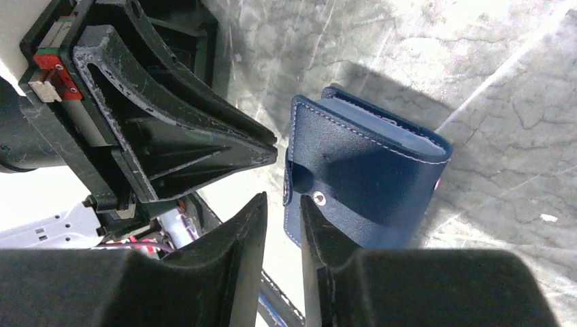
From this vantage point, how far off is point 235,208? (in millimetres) 358
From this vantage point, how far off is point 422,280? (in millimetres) 31
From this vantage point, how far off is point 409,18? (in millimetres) 115
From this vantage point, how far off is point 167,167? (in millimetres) 166
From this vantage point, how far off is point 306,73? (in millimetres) 172
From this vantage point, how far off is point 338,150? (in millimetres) 138
